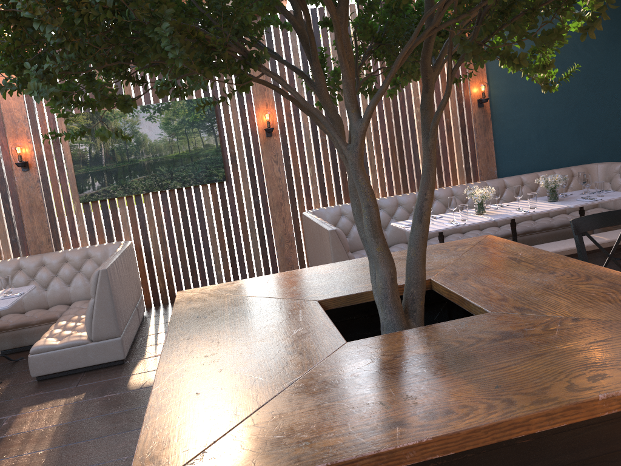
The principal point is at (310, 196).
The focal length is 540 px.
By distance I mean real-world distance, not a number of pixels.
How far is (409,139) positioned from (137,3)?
5.46 meters

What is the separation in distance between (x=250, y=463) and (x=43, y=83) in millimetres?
1324

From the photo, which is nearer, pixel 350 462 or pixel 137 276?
pixel 350 462

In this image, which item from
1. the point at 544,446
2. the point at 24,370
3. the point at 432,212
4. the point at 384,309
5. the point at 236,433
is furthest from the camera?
the point at 432,212

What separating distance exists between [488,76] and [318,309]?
18.5ft

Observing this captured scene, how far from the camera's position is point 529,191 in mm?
6808

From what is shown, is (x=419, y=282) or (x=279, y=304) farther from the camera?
(x=279, y=304)

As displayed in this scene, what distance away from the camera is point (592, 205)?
6896 millimetres

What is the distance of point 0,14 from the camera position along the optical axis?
1630 mm

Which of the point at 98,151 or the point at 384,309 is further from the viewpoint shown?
the point at 98,151

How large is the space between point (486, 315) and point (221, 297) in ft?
4.11

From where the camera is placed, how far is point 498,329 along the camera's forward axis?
1.71 meters

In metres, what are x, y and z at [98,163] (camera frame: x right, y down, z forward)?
(-2.39, -0.37, 6.04)

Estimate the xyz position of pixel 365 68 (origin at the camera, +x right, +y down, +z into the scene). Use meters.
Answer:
(0.29, -0.67, 2.81)

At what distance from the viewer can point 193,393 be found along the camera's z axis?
156 cm

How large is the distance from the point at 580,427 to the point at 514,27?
3.99 ft

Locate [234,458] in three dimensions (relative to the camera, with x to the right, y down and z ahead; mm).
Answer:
(-170, 583, 1197)

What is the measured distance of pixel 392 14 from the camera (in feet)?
8.98

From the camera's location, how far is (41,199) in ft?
19.8

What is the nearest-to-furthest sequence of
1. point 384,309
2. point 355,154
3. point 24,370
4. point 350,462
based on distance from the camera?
point 350,462 → point 355,154 → point 384,309 → point 24,370

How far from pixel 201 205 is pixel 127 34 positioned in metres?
4.75

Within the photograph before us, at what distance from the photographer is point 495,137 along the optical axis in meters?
7.00

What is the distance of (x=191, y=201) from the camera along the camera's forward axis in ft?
20.8
